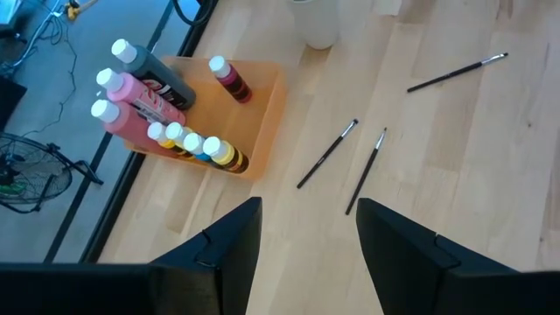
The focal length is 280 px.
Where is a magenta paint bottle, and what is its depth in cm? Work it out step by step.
Pixel: (127, 90)
Endpoints: (97, 75), (185, 119)
Size in the image = sqrt((185 - 97)**2 + (119 - 75)**2) = 98 px
True size ~ 16.0 cm
Distance = focal length * true size / size in the image = 280 * 16.0 / 98 = 45.7 cm
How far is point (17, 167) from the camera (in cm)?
151.7
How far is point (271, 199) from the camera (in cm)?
44.5
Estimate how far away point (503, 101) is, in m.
0.384
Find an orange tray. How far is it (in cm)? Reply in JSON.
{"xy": [243, 123], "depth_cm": 50.2}
